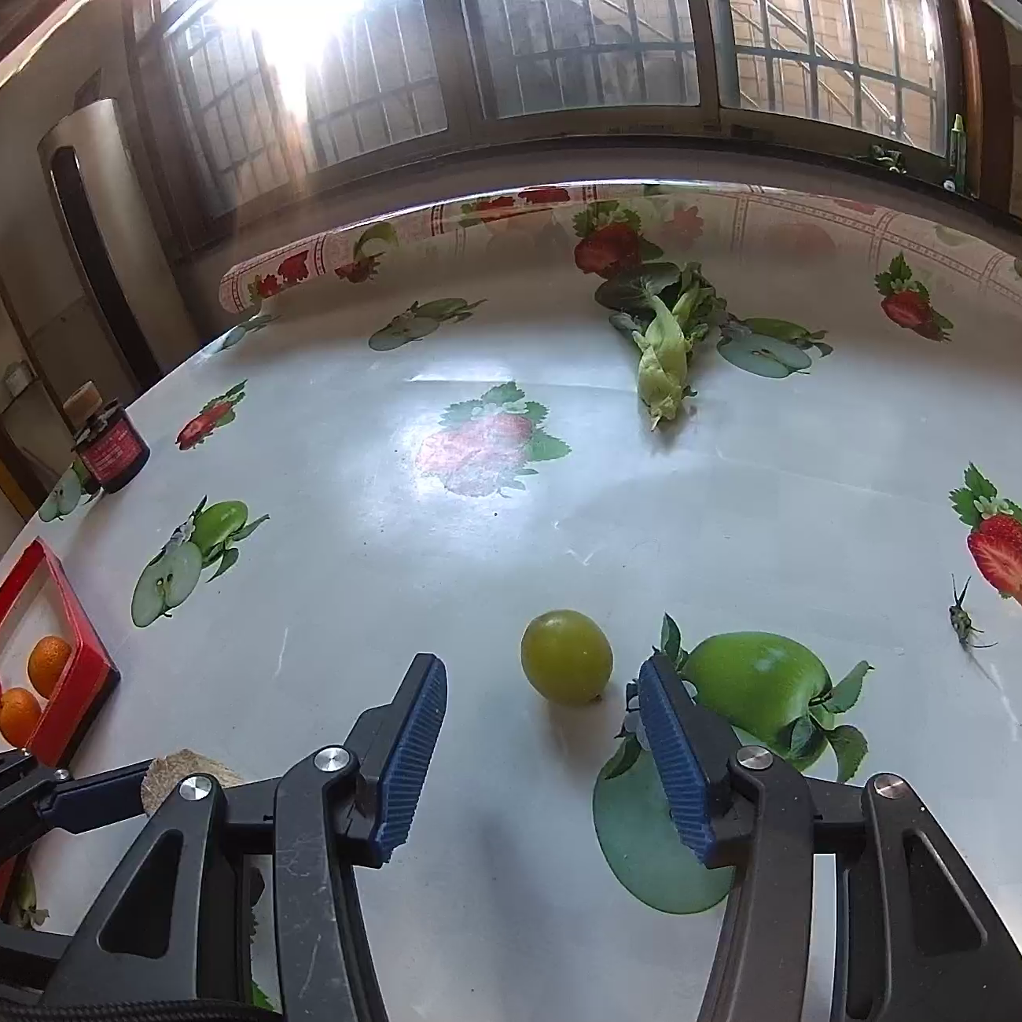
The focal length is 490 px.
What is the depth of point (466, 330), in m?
0.330
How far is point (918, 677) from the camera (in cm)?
12.2
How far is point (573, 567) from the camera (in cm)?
17.5
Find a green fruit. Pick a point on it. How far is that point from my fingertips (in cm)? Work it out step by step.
Where the fingertips would meet: pixel (544, 674), depth ≈ 12.9 cm
Green fruit: pixel (564, 651), depth ≈ 12.6 cm
Ahead = object depth - fingertip depth = 12.6 - 12.9 = -0.3 cm
Right of the fingertips ≈ 0.5 cm
Down from the fingertips ≈ -0.7 cm
Straight-line distance = √(ahead² + right² + down²) = √((-0.3)² + 0.5² + (-0.7)²) = 0.9 cm
